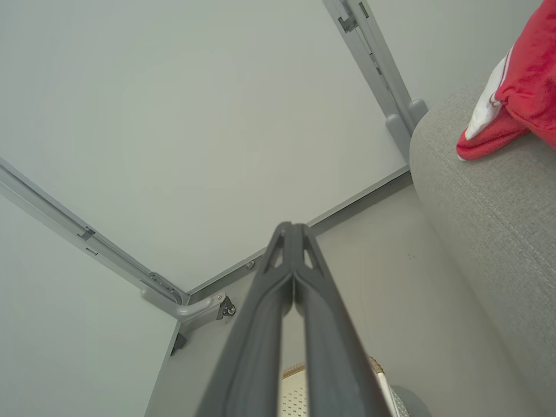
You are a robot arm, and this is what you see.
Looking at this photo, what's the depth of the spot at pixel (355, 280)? Somewhere near 74.5 cm.
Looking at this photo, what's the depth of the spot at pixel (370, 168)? Somewhere near 81.8 cm.
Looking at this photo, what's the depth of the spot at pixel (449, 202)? Somewhere near 33.6 cm.
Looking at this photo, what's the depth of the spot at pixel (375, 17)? Somewhere near 62.0 cm.
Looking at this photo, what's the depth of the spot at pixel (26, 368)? Somewhere near 60.5 cm.
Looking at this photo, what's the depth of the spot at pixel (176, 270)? Somewhere near 105.9 cm.
